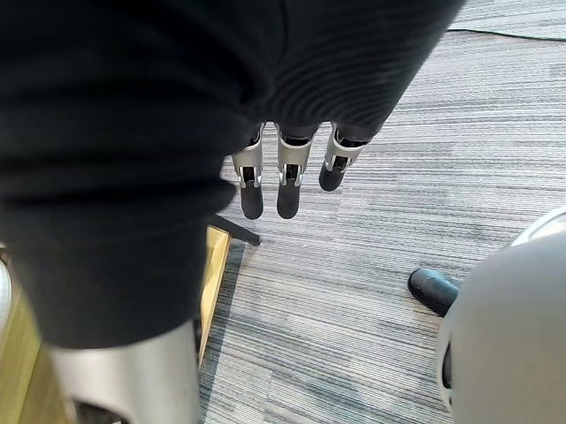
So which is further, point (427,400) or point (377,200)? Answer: point (377,200)
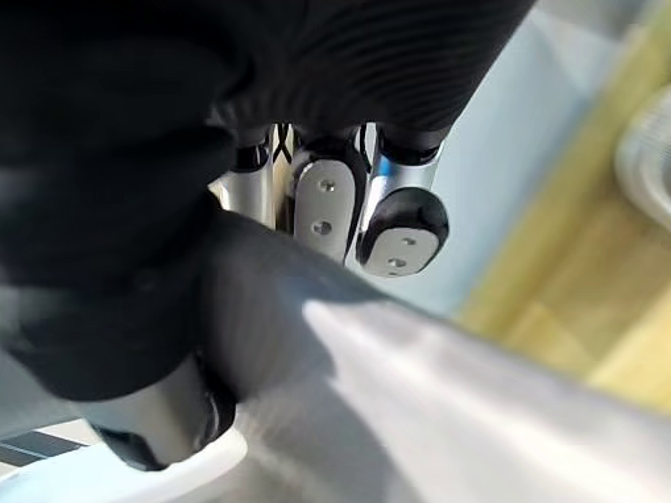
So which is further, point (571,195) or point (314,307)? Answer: point (571,195)
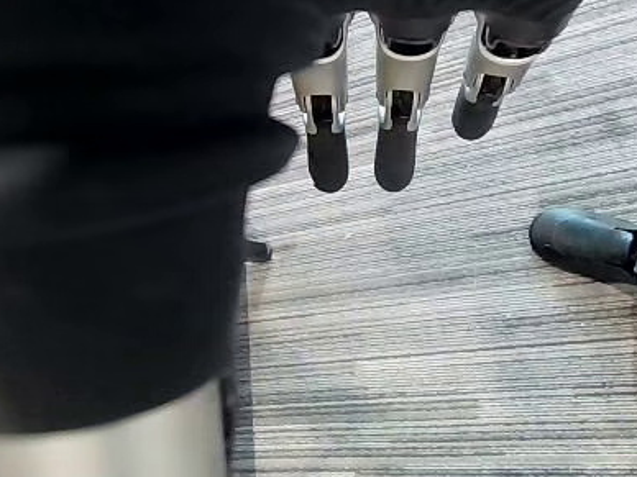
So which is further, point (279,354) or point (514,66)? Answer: point (279,354)
